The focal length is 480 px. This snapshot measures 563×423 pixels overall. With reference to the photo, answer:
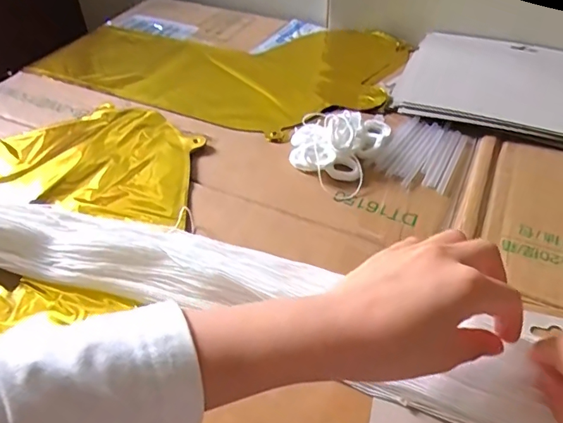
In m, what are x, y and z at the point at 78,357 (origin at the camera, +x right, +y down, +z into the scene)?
(-0.074, 0.053, 0.175)

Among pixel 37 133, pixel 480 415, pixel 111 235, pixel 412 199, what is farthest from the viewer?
pixel 37 133

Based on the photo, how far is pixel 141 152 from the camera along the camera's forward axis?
40.0 centimetres

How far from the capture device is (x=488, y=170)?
0.396 metres

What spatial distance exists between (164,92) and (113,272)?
0.249m

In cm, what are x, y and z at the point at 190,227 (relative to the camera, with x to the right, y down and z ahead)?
(-6.4, 1.1, 34.3)

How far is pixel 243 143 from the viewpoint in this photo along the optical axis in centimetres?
42.9

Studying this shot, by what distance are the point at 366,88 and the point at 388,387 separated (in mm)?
315

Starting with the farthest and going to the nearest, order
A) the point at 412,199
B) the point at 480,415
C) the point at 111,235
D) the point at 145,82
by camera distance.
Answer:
the point at 145,82
the point at 412,199
the point at 111,235
the point at 480,415

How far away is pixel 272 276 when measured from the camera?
11.51 inches

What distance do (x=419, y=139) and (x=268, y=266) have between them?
20.1 cm

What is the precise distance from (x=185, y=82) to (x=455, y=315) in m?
0.384

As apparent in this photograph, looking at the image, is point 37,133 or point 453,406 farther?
point 37,133

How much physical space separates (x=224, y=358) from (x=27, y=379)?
0.069 m

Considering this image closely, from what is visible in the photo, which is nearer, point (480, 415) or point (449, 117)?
point (480, 415)

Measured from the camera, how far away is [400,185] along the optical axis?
0.382 meters

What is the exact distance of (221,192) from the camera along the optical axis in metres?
0.373

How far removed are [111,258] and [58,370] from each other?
0.437 feet

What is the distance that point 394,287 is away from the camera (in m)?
0.211

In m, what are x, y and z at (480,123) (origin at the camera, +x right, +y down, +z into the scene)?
(0.183, -0.080, 0.444)

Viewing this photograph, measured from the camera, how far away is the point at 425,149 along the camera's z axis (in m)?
0.413

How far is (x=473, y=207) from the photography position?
1.192ft

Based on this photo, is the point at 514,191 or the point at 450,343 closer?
the point at 450,343
